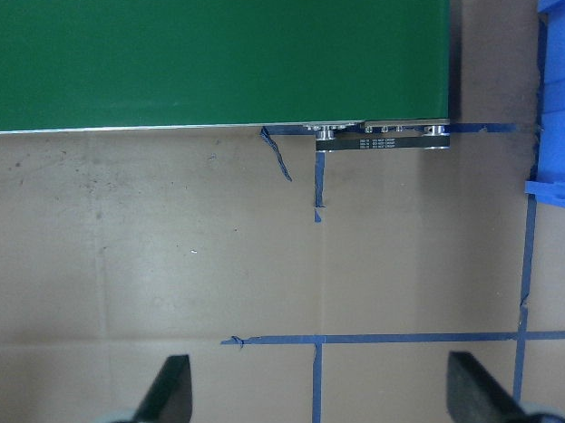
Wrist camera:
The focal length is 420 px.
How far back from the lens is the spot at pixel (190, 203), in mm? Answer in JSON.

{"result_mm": 467}

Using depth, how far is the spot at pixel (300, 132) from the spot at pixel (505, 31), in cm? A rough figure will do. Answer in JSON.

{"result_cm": 24}

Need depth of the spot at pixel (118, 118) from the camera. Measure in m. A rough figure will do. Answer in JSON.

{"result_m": 0.39}

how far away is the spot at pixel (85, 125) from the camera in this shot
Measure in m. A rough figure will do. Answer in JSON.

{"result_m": 0.39}

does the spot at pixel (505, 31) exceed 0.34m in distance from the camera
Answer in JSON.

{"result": true}

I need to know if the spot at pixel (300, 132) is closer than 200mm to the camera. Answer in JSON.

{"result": false}

